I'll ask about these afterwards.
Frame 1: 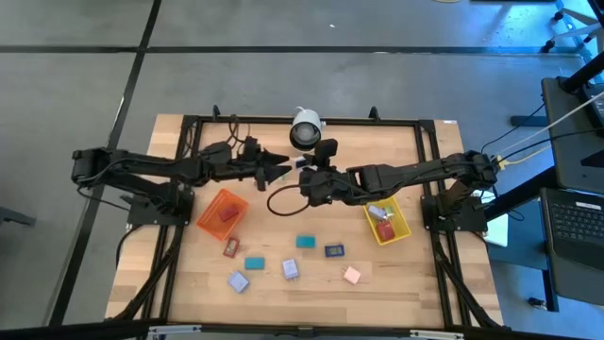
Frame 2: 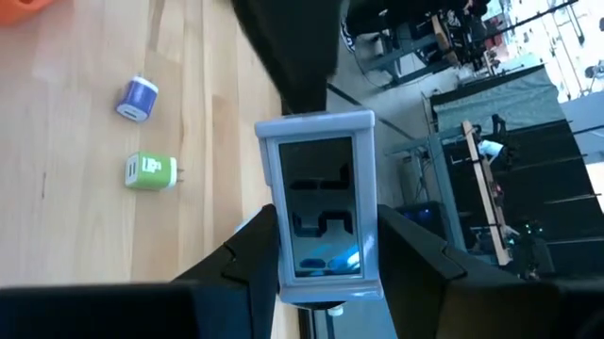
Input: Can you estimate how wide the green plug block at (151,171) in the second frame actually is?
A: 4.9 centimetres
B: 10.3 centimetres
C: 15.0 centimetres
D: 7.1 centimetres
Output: A: 4.9 centimetres
